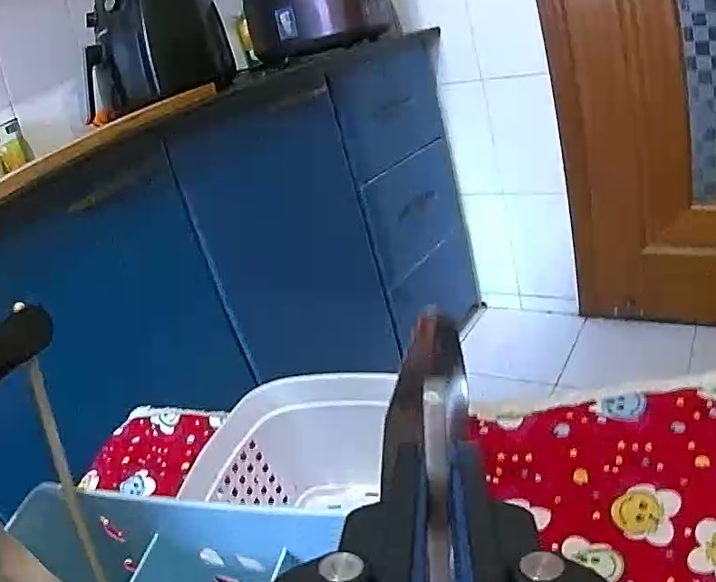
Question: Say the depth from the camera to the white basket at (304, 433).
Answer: Its depth is about 33.2 cm.

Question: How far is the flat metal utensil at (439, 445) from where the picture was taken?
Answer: Roughly 11.7 cm.

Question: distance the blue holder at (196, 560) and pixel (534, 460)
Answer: About 20.6 cm, straight-line.

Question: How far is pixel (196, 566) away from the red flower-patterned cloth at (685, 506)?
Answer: Best guess: 24.7 cm.

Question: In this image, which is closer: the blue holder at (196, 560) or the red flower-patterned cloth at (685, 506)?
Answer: It's the blue holder.

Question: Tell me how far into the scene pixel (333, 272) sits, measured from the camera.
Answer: 103.8 cm or so.

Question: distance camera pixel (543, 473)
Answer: Somewhere near 30.3 cm.

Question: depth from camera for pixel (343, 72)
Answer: The depth is 100.8 cm.

